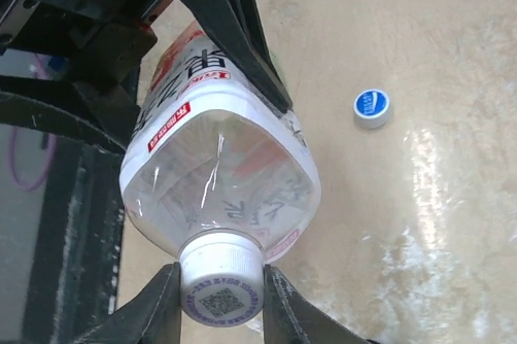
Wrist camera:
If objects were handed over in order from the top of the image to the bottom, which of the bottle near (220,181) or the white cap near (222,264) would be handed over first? the bottle
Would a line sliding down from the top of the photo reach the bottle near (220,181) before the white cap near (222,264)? yes
